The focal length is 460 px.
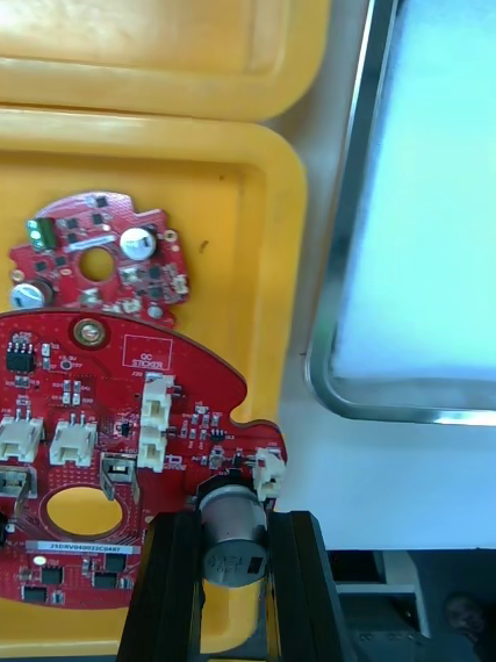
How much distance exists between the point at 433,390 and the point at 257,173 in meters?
0.185

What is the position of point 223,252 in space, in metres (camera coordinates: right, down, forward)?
(-0.014, -0.043, 0.251)

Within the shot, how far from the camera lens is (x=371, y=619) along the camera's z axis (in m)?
0.609

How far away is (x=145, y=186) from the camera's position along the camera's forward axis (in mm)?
232

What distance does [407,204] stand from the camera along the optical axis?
0.247 m

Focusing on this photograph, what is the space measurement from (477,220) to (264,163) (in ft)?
0.487

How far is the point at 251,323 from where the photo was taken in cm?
20.5

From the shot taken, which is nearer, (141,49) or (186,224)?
(141,49)

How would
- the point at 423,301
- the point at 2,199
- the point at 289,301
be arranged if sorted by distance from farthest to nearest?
the point at 423,301, the point at 2,199, the point at 289,301

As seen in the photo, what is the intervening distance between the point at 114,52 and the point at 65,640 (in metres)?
0.327

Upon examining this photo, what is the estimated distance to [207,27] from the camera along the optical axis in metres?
0.205

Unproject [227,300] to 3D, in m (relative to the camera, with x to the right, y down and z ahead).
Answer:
(-0.012, -0.018, 0.262)

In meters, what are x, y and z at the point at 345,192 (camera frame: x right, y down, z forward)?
(0.050, -0.071, 0.232)

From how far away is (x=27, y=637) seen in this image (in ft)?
0.902

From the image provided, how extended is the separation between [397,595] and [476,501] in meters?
0.370

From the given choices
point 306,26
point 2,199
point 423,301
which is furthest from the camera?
point 423,301

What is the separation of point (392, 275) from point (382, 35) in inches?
4.79

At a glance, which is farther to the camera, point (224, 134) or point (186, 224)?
point (186, 224)

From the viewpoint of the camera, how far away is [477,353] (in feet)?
0.956

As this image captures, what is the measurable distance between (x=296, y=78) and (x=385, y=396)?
0.188 m

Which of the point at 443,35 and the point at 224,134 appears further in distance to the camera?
the point at 443,35

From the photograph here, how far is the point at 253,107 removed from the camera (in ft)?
0.537

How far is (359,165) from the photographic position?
0.228m
